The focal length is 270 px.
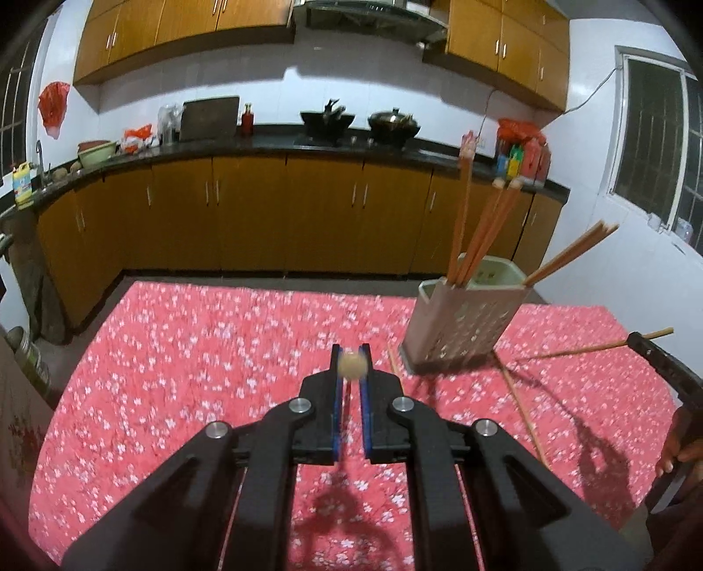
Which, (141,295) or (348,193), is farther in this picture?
(348,193)

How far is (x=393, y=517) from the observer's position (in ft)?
0.578

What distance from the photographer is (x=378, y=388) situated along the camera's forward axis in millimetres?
89

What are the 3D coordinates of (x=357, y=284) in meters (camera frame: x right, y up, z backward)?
(0.043, 0.011, -1.590)

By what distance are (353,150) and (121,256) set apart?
1.548m

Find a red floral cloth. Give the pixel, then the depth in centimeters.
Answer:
(198, 352), 30.2 centimeters

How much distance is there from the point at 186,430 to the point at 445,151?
6.877 feet

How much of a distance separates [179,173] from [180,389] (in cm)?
127.2

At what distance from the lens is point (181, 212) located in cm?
120.2

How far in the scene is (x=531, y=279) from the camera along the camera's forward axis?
25.7cm

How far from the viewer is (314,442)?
66 mm

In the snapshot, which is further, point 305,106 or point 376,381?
point 305,106

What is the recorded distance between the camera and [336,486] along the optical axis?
7.86 inches

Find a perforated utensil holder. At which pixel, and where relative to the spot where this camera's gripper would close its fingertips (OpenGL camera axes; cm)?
(462, 325), offset (12.6, -0.9, -15.4)

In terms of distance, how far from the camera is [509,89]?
1336 millimetres

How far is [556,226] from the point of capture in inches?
62.22

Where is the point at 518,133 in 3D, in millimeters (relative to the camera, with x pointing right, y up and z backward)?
(1250, 1138, -1482)

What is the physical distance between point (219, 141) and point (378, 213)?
101.2 centimetres

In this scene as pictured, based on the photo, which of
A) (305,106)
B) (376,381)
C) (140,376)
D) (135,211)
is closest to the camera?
(376,381)
